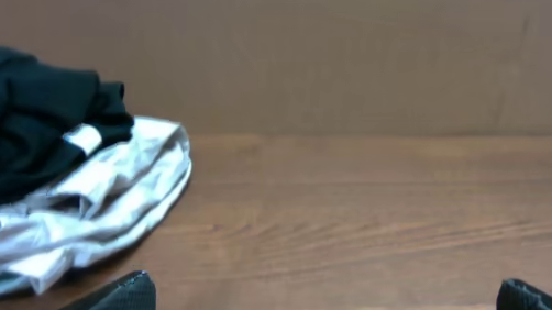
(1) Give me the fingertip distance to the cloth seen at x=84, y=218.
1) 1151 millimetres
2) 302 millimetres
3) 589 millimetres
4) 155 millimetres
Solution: 2
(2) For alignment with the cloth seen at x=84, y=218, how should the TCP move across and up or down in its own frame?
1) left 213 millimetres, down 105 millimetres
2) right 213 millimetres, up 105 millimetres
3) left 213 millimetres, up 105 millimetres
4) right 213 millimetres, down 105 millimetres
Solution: 1
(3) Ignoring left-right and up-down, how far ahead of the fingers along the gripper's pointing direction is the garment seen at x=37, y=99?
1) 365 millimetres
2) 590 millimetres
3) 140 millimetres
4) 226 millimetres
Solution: 4
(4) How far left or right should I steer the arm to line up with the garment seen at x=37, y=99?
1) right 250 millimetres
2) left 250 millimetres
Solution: 2
